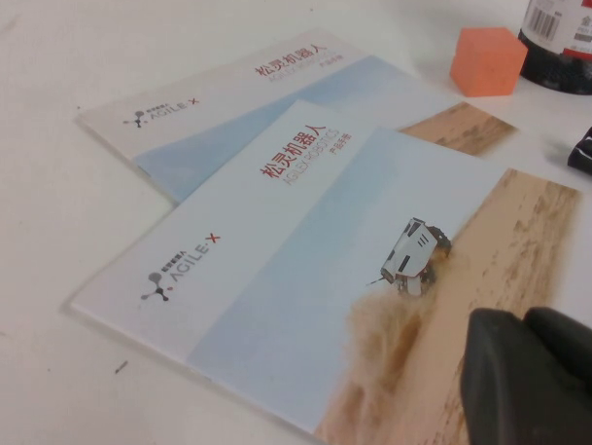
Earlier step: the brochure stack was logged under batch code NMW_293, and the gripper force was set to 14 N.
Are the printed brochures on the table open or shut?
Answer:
Shut
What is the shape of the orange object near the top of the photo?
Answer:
Cube
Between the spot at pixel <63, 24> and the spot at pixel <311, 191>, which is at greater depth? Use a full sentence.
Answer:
Comparing the spot at pixel <63, 24> with the spot at pixel <311, 191>, the object at greater depth is the spot at pixel <63, 24>.
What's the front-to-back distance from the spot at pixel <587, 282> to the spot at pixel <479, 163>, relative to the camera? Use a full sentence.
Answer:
The front-to-back separation from the spot at pixel <587, 282> back to the spot at pixel <479, 163> is 7.1 centimeters.
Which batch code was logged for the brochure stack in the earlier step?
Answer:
The batch code logged for the brochure stack was NMW_293.
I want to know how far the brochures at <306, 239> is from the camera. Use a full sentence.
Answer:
Looking through the camera, the brochures at <306, 239> are about 30.5 centimeters away.
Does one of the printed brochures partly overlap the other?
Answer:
Yes
